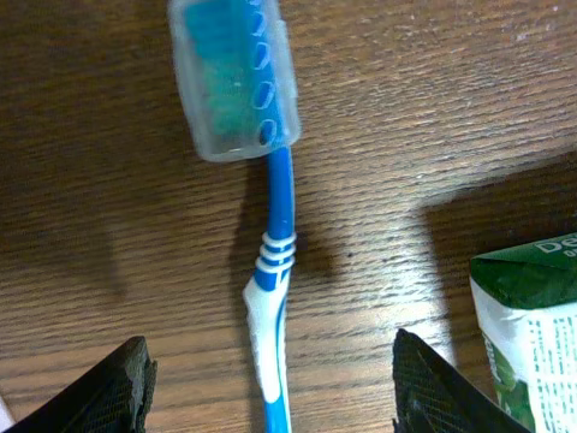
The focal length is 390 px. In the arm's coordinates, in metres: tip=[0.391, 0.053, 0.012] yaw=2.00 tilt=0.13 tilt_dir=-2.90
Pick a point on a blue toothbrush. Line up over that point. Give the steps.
Blue toothbrush: pixel (228, 31)
Spot straight below the gripper: (254, 333)
Gap right in the image: about -0.005 m
Gap up in the image: about 0.073 m
Image right, in the arm's axes = (cos(yaw), sin(yaw)) = (cos(2.00), sin(2.00)) = (-0.416, 0.909)
Image up, in the arm's axes = (-sin(yaw), cos(yaw)) = (-0.909, -0.416)
Move = gap right * image right + gap up * image up = -0.005 * (-0.416, 0.909) + 0.073 * (-0.909, -0.416) = (-0.064, -0.035) m
Goal = tip + move = (0.391, 0.053) + (-0.064, -0.035) = (0.327, 0.018) m
Distance to move = sqrt((-0.064)^2 + (-0.035)^2) = 0.073 m
Lined up to begin with (within 0.02 m)? 0.073 >= 0.02, so no
